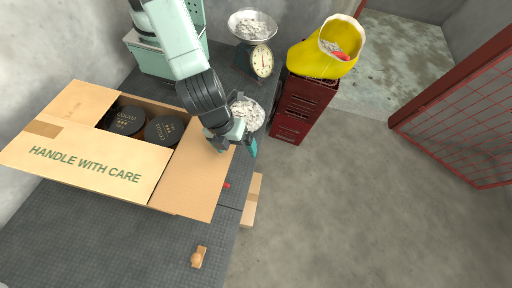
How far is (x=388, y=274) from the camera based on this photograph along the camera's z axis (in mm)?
1300

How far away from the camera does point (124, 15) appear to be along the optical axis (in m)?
0.82

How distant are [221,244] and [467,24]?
13.335 ft

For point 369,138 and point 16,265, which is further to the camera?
point 369,138

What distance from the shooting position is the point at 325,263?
50.81 inches

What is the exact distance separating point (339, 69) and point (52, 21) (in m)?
1.17

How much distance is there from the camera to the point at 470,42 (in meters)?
2.40

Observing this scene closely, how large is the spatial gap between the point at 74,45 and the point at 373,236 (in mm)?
2029

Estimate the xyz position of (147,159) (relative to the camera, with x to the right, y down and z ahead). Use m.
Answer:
(-0.299, 0.043, 0.504)

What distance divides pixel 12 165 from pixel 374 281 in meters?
1.88

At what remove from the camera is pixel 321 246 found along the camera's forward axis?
4.385 ft

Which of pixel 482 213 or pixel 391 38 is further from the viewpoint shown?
pixel 391 38

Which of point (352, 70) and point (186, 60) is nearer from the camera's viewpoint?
point (186, 60)

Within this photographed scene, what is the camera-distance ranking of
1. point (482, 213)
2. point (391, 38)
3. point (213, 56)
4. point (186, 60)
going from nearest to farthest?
point (186, 60)
point (213, 56)
point (482, 213)
point (391, 38)

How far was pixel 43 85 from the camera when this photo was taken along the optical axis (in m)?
0.60

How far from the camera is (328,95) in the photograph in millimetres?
1088

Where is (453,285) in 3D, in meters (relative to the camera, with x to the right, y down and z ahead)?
(1.415, 1.014, 1.312)

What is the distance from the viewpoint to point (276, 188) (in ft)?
4.90

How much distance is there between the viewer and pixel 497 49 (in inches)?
43.83

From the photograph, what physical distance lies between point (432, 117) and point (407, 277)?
133.7cm

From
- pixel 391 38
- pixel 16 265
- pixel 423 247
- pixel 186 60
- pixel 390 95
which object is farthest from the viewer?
pixel 391 38

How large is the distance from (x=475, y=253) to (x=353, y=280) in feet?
3.46

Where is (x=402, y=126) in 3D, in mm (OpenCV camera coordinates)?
(1464, -175, 1829)
